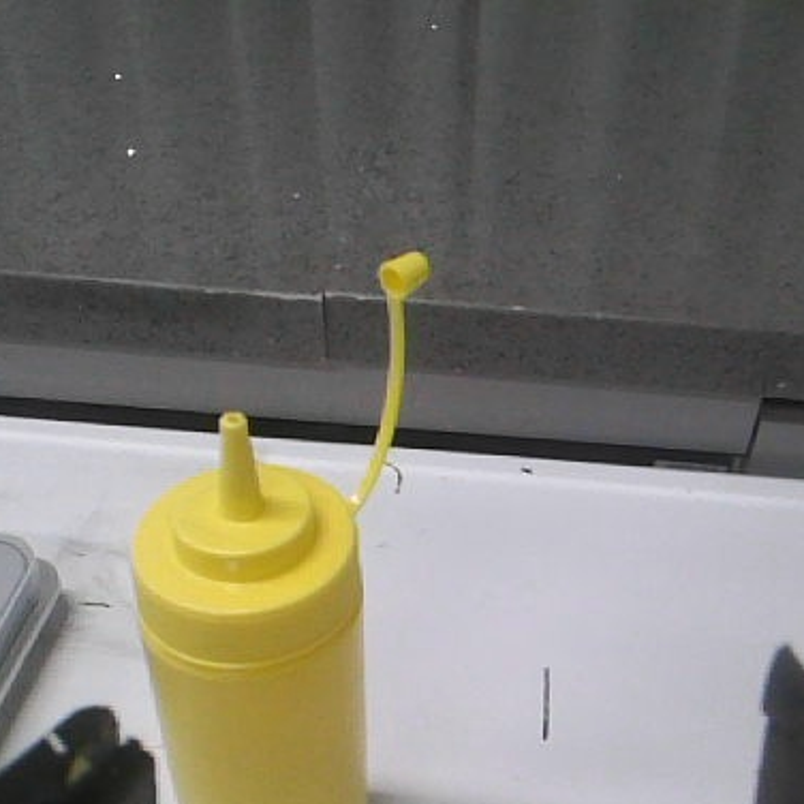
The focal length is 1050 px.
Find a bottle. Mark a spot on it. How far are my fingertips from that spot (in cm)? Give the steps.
Where the fingertips would meet: pixel (454, 775), depth: about 11.7 cm
Bottle: pixel (246, 552), depth: about 26.3 cm
Forward = object depth - fingertip depth = 26.3 - 11.7 = 14.6 cm
Right of the fingertips: about -4.8 cm
Down from the fingertips: about -1.5 cm
Distance = sqrt(forward^2 + right^2 + down^2) = sqrt(14.6^2 + (-4.8)^2 + (-1.5)^2) = 15.4 cm
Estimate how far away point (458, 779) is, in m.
0.41
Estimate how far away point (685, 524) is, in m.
0.53
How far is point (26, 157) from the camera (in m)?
0.62
